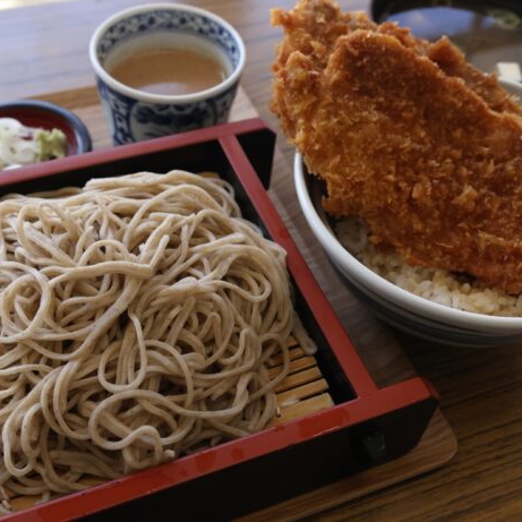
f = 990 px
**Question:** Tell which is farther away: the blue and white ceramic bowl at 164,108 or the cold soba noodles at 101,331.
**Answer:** the blue and white ceramic bowl

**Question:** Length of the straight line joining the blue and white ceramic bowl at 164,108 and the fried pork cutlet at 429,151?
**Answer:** about 13.0 cm

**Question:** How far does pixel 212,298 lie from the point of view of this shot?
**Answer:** about 40.6 cm

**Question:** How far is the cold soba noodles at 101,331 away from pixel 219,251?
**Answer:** about 6.3 cm

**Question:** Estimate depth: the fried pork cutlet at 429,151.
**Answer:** about 41.5 cm

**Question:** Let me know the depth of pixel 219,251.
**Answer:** about 42.0 cm

